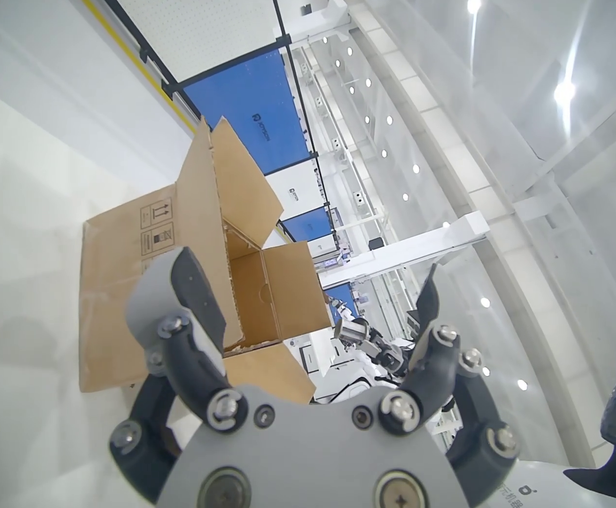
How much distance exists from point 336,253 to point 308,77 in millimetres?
5445

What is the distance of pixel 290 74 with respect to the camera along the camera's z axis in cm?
393.8

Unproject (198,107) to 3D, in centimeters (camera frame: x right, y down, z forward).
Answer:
(-109.3, -145.1, 225.9)

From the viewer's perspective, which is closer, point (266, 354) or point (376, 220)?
point (266, 354)

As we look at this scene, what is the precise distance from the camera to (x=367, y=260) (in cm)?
587.3

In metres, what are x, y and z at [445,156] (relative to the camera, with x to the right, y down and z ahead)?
(2.842, -2.025, 4.674)

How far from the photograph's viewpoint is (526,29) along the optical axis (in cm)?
272.7

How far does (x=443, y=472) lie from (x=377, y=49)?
297.18 inches

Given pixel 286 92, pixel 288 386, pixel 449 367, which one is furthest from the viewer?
pixel 286 92

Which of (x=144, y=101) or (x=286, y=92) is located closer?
(x=144, y=101)

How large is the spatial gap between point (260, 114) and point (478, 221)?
14.124 ft

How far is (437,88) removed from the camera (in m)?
4.742

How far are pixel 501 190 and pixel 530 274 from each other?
1.654 metres

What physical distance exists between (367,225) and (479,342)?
4047mm

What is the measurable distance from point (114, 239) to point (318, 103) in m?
8.073

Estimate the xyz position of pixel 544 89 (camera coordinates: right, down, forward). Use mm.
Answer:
(3439, -2403, 2927)

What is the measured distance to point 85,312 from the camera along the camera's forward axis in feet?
0.962

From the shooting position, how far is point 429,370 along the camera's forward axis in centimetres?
7.0

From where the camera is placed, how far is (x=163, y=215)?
0.314m

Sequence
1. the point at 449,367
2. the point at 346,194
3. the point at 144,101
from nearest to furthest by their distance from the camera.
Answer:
the point at 449,367 → the point at 144,101 → the point at 346,194

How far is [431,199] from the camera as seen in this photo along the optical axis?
5.436 m

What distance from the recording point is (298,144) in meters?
2.926

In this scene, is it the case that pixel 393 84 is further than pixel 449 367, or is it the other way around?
pixel 393 84
